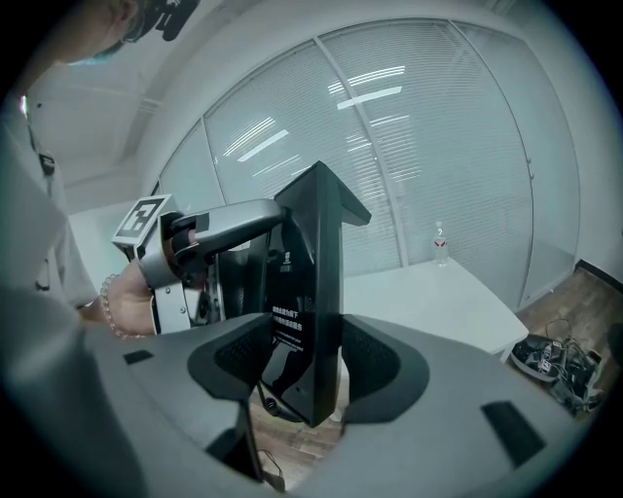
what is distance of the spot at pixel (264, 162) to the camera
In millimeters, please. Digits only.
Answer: 840
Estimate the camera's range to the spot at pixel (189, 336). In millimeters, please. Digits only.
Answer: 55
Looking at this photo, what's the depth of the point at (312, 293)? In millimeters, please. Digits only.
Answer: 98
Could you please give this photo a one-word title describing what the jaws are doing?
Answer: Gripping
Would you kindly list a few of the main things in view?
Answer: Black box, bottle, white table, cables
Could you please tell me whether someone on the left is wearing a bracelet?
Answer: Yes, a beaded one
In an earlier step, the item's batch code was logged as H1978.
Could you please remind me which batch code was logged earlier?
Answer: H1978
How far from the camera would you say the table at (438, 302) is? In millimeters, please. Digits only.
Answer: 458
